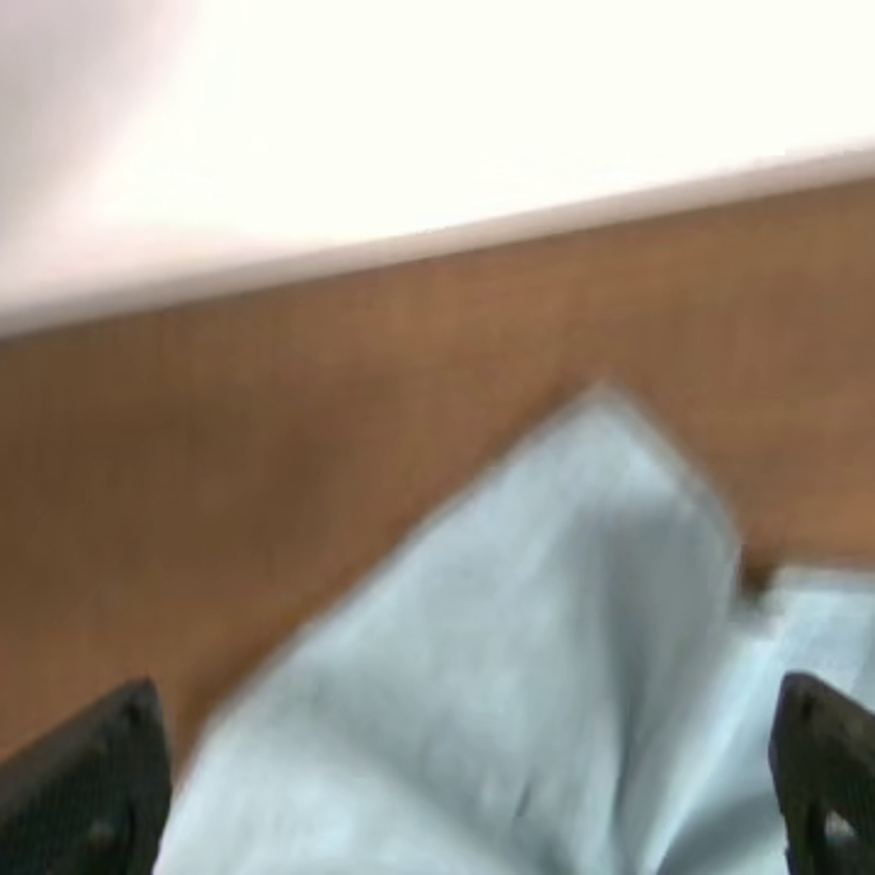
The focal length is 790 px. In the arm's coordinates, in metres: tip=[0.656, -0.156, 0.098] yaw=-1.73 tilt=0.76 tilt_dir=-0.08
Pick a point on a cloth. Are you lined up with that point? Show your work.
Cloth: pixel (504, 725)
Where the gripper would land if it went straight down: (506, 700)
Offset right in the image ≈ 0.000 m
Offset up in the image ≈ -0.006 m
Image right, in the arm's axes = (cos(yaw), sin(yaw)) = (cos(-1.73), sin(-1.73)) = (-0.159, -0.987)
Image up, in the arm's axes = (-sin(yaw), cos(yaw)) = (0.987, -0.159)
Move = offset right × image right + offset up × image up = 0.000 × (-0.159, -0.987) + (-0.006) × (0.987, -0.159) = (-0.006, 0.001) m
Target = tip + move = (0.656, -0.156) + (-0.006, 0.001) = (0.650, -0.155) m
Length of the move = √((-0.006)² + 0.001²) = 0.006 m
Lined up (within 0.02 m)? 0.006 < 0.02, so yes
